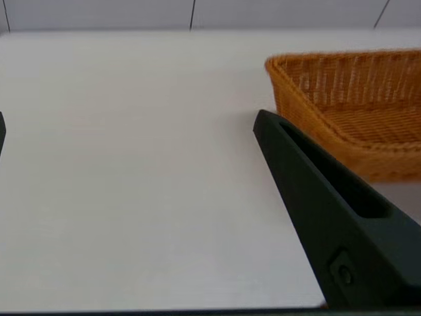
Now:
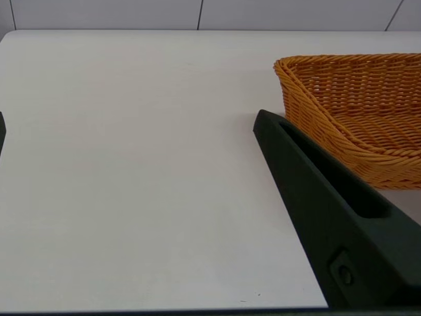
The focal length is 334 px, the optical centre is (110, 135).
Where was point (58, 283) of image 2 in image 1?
[57, 280]
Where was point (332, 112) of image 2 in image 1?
[322, 109]
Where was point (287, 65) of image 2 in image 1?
[277, 62]
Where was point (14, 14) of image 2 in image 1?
[7, 16]
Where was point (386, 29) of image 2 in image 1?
[374, 25]
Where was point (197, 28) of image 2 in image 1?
[190, 27]
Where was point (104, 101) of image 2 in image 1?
[99, 101]
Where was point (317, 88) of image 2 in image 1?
[307, 84]
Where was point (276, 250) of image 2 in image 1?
[269, 243]
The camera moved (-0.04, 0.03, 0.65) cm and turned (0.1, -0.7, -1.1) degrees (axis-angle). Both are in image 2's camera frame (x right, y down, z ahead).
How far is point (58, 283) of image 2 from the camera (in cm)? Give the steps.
Match in image 1: (57, 280)
Lens distortion: small
Corrected for the turn = (57, 280) rotated by (-0.1, 0.7, 1.1) degrees = (58, 279)
Disparity in y = 279 - 283 = -4 px, too small to triangulate
Depth: about 29.7 cm
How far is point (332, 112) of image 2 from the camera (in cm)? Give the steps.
Match in image 1: (322, 109)
Lens distortion: small
Corrected for the turn = (322, 109) rotated by (-0.1, 0.7, 1.1) degrees = (328, 114)
Disparity in x = 328 - 332 = -4 px, too small to triangulate
Depth: about 46.6 cm
